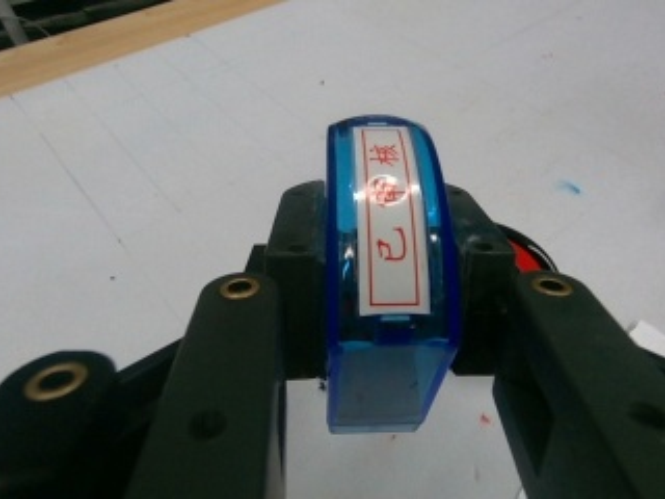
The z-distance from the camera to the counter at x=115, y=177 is 23.7 centimeters.
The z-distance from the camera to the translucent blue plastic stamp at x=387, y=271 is 8.5 centimeters.
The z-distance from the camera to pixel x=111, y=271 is 20.1 centimeters.
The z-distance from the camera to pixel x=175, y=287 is 19.6 centimeters.
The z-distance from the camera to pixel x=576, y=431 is 5.5 centimeters.
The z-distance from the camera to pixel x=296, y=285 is 8.3 centimeters.
